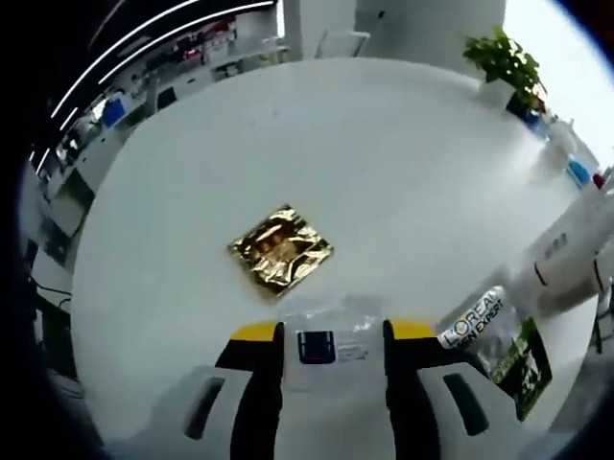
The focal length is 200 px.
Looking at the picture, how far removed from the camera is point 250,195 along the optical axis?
7.29 inches

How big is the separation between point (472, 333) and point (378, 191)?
15.1cm

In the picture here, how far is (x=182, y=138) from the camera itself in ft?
0.913

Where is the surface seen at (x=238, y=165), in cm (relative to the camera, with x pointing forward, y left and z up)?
(21.3, 10.4, 8.3)

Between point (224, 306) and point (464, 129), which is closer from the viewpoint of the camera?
point (224, 306)

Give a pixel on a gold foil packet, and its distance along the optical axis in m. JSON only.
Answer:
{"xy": [280, 249], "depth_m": 0.153}

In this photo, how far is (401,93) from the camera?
358 mm

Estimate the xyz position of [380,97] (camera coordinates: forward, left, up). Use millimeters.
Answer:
(329, -108, 279)

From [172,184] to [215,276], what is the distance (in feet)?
0.549

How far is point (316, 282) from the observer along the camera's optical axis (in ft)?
0.459

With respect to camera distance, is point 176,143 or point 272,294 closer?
point 272,294

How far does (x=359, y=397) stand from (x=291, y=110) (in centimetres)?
37.5

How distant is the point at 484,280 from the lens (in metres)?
0.133

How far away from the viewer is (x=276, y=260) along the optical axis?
0.148 m

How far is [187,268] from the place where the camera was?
14.5 cm

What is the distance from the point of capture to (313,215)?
0.171 metres

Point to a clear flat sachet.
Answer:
[333,335]

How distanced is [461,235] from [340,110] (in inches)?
10.26

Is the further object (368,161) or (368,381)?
(368,161)
